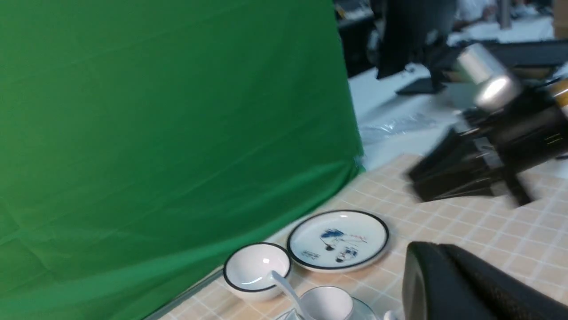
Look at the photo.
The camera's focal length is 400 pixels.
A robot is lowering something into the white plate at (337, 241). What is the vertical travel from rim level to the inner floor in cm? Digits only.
1.5
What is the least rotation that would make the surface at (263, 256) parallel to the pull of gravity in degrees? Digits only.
47
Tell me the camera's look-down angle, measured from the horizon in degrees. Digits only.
22
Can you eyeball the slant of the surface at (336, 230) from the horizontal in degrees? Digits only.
2
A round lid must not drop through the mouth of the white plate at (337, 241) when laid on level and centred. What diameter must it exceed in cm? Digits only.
17.1
